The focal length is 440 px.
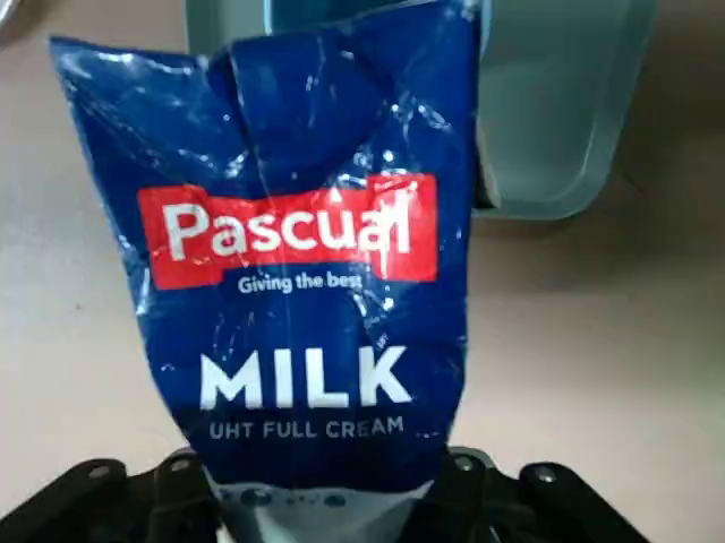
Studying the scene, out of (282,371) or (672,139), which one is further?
(672,139)

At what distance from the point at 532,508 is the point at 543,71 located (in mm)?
244

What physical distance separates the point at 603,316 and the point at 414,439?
29.8 cm

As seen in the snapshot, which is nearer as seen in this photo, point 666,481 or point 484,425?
point 484,425

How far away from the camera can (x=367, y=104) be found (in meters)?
0.07

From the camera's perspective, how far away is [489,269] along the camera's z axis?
31.1 centimetres

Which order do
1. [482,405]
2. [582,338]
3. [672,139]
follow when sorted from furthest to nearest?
[482,405]
[582,338]
[672,139]

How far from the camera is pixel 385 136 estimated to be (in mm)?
73

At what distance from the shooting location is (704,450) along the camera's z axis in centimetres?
37.9

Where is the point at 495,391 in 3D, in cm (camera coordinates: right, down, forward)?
(10.5, 9.2, 35.2)

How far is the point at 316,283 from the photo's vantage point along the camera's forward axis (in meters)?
0.08

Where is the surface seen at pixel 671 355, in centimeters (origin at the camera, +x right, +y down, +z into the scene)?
(24.0, 6.1, 34.1)

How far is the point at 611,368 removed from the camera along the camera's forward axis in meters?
0.34

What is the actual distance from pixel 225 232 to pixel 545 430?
0.37 metres

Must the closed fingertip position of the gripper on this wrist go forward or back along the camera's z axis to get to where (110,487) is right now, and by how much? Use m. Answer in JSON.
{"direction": "back", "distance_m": 0.056}

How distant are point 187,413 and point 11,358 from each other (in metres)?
0.35

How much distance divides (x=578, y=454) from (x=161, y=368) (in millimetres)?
397

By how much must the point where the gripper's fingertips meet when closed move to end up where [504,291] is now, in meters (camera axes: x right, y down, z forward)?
(0.110, -0.041, 0.162)

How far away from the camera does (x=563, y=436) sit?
37.1 cm

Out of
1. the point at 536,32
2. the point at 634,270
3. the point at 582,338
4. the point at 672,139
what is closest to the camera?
the point at 536,32

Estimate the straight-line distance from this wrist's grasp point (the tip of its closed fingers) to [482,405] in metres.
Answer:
0.23

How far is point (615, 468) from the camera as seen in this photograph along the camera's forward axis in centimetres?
38.6

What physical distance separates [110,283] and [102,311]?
0.03 m

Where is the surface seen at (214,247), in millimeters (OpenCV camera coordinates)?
(-27, -5, 78)

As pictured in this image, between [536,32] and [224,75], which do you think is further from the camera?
[536,32]

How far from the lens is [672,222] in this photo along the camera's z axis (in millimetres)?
299

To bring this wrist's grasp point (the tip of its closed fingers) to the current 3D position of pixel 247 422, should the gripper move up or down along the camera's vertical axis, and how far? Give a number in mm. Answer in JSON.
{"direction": "up", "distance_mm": 23}
